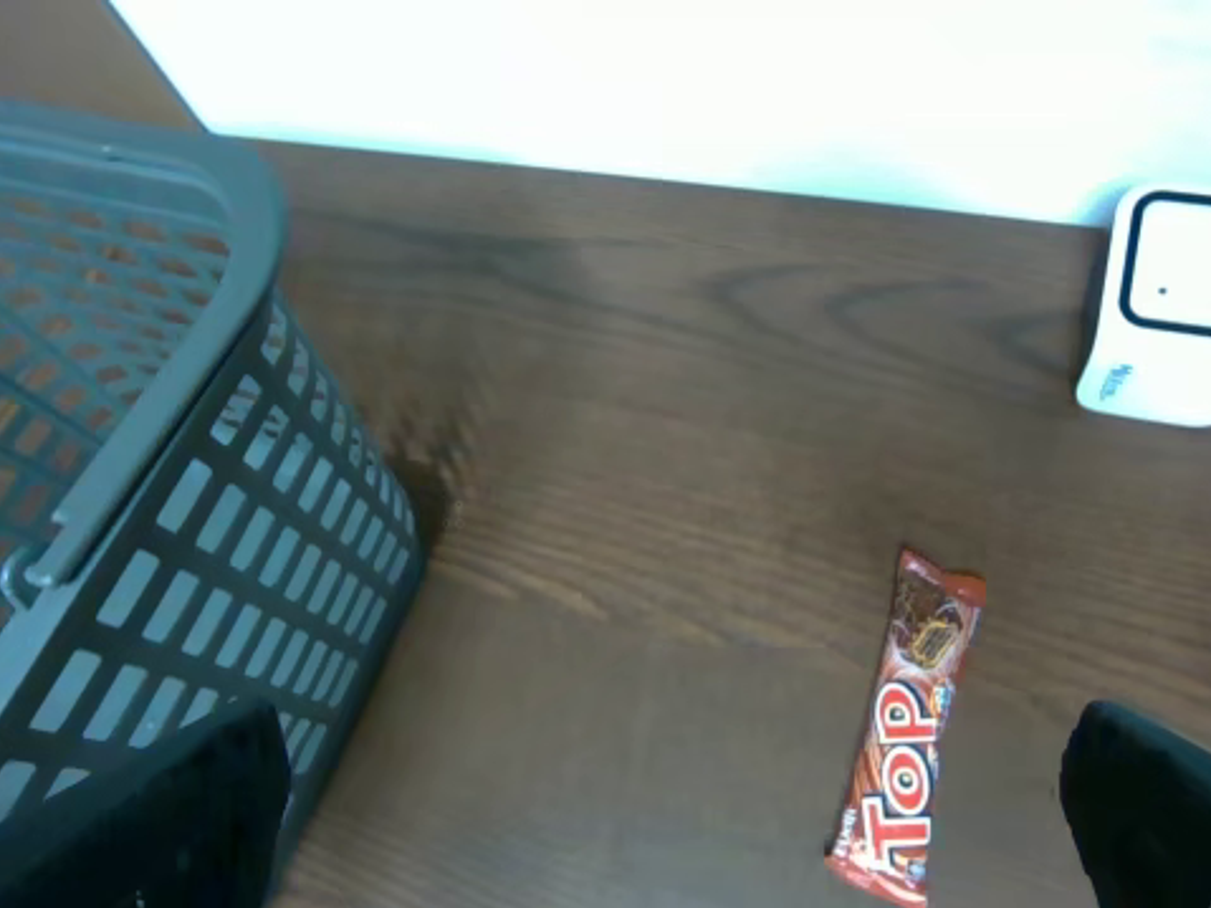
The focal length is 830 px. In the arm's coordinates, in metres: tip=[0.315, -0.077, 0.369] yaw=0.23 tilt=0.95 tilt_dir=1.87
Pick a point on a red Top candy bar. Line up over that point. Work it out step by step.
Red Top candy bar: at (883, 830)
Spot straight below the gripper: (733, 861)
Offset right in the picture ≈ 0.076 m
Offset up in the picture ≈ 0.013 m
Picture right, in the arm's axes = (cos(yaw), sin(yaw)) = (cos(0.23), sin(0.23)) = (0.974, 0.228)
Picture up, in the arm's axes = (-sin(yaw), cos(yaw)) = (-0.228, 0.974)
Move = offset right × picture right + offset up × picture up = 0.076 × (0.974, 0.228) + 0.013 × (-0.228, 0.974) = (0.071, 0.030) m
Target = tip + move = (0.315, -0.077) + (0.071, 0.030) = (0.386, -0.047) m
Length of the move = √(0.071² + 0.030²) = 0.077 m
Lined up before the move (within 0.02 m)? 0.077 ≥ 0.02, so no
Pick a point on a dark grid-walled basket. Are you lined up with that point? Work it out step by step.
Dark grid-walled basket: at (137, 555)
Spot straight below the gripper: (733, 861)
Offset right in the picture ≈ -0.194 m
Offset up in the picture ≈ 0.083 m
Picture right, in the arm's axes = (cos(yaw), sin(yaw)) = (cos(0.23), sin(0.23)) = (0.974, 0.228)
Picture up, in the arm's axes = (-sin(yaw), cos(yaw)) = (-0.228, 0.974)
Move = offset right × picture right + offset up × picture up = -0.194 × (0.974, 0.228) + 0.083 × (-0.228, 0.974) = (-0.208, 0.037) m
Target = tip + move = (0.315, -0.077) + (-0.208, 0.037) = (0.107, -0.040) m
Length of the move = √((-0.208)² + 0.037²) = 0.211 m
Lined up (within 0.02 m)? 0.211 ≥ 0.02, so no
